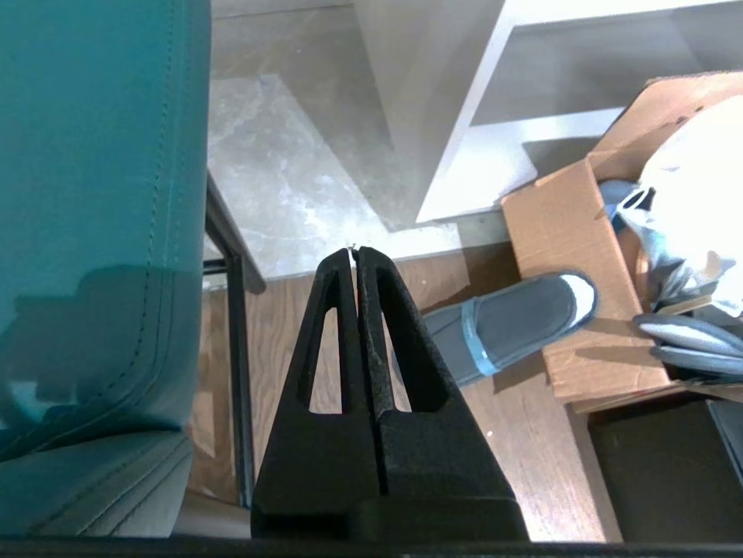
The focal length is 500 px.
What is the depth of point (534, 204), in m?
0.67
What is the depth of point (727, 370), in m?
0.49
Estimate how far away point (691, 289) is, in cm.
57.3
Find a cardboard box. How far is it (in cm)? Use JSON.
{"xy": [564, 256], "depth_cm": 62.4}
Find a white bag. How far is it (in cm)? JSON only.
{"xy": [726, 201], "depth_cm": 55.5}
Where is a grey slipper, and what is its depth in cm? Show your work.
Pixel: (509, 322)
Opposite edges: (503, 288), (528, 356)
Apparent size = √((528 - 503)² + (356 - 288)²) = 72 px
Actual size ≈ 8.9 cm
Depth = focal length × actual size / apparent size = 500 × 8.9 / 72 = 61.8 cm
